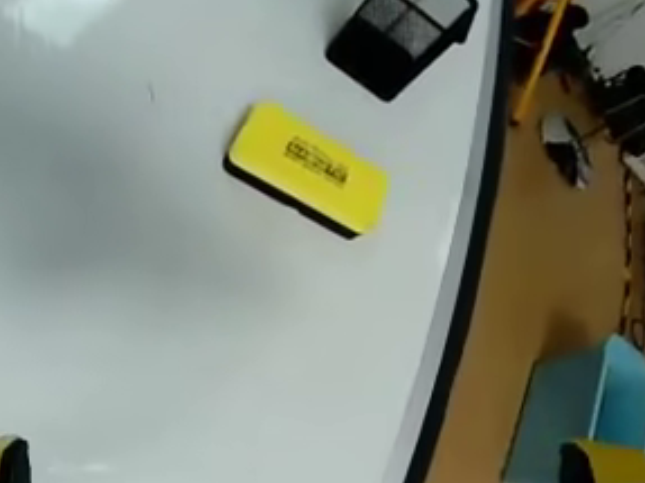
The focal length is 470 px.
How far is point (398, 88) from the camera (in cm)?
37.6
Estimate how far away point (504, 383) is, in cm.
134.9
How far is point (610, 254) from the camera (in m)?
1.779
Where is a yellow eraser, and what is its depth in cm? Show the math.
Pixel: (295, 165)
Opposite edges: (238, 129), (381, 215)
Apparent size = sqrt((381 - 238)^2 + (215 - 129)^2) = 167 px
Actual size: about 11.1 cm
Distance from the camera = focal length * actual size / apparent size = 470 * 11.1 / 167 = 31.2 cm
